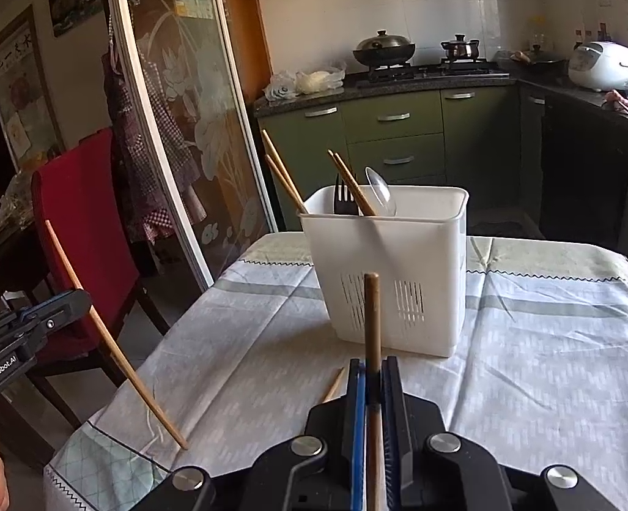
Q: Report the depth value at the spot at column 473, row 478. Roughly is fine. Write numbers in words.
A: Two inches.
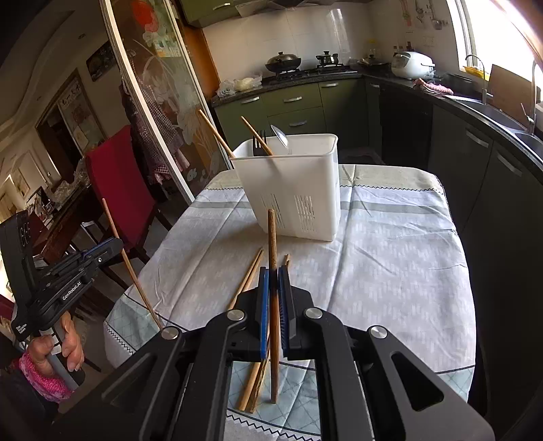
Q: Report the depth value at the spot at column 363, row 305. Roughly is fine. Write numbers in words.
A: Nine inches.
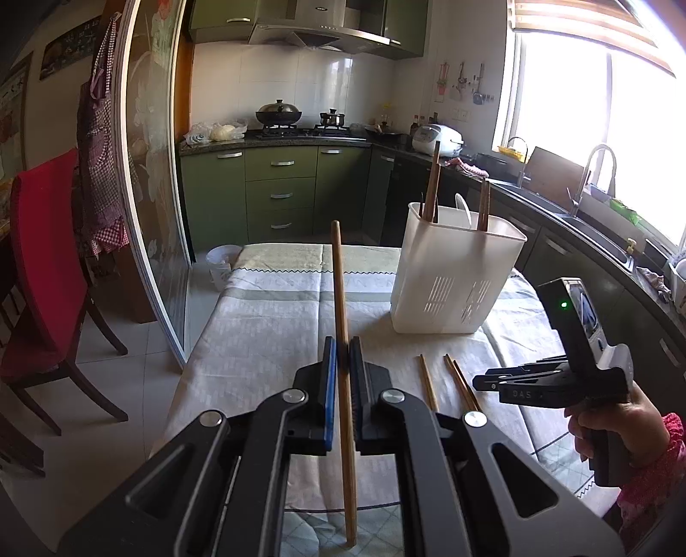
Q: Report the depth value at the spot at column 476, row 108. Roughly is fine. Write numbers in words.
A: Fifty-three inches.
